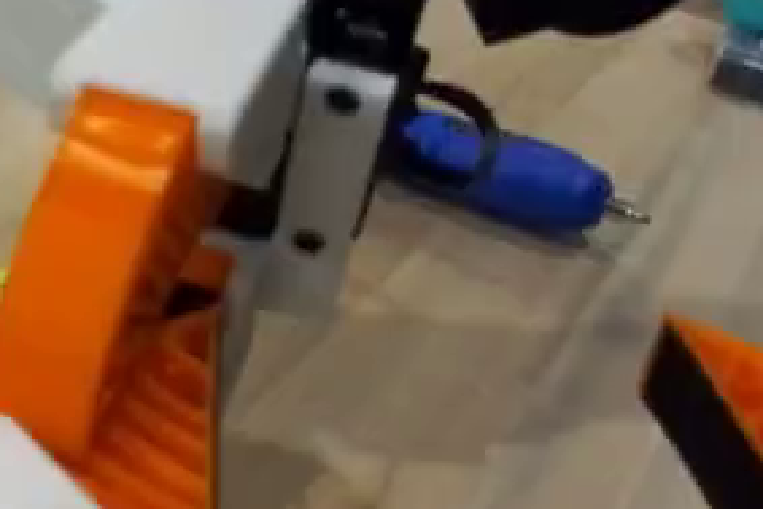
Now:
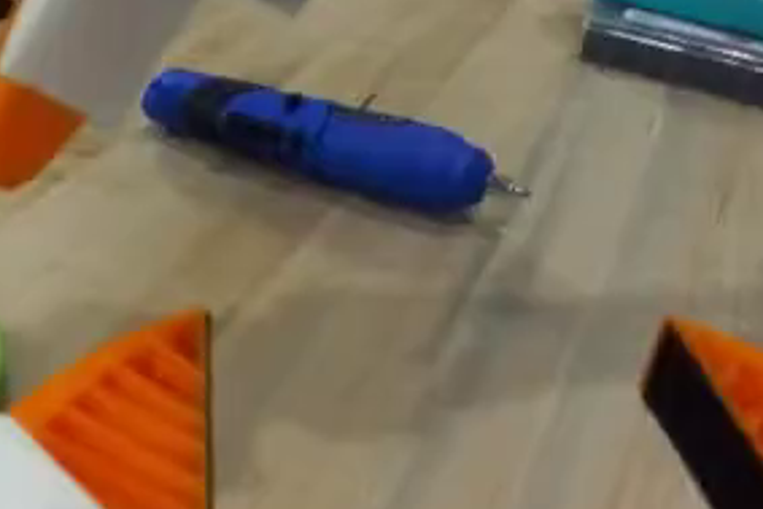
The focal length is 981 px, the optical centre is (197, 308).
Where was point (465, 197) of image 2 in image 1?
[580, 218]
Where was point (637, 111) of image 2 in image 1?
out of view
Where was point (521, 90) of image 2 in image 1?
[645, 115]
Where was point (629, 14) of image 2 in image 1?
out of view
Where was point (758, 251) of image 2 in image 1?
out of view
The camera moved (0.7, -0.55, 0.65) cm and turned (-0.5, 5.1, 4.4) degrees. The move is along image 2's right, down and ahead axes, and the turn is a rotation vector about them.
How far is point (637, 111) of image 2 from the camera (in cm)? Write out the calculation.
Same point in image 1: out of view, so can't triangulate
Estimated depth: about 69.2 cm
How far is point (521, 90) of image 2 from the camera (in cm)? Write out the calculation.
Same point in image 1: (645, 115)
Lens distortion: small
With the camera's turn undone = (645, 115) rotated by (0.5, -5.1, -4.4) degrees = (528, 84)
Shift in x = 528 - 521 = 7 px, too small to triangulate
Estimated depth: about 70.4 cm
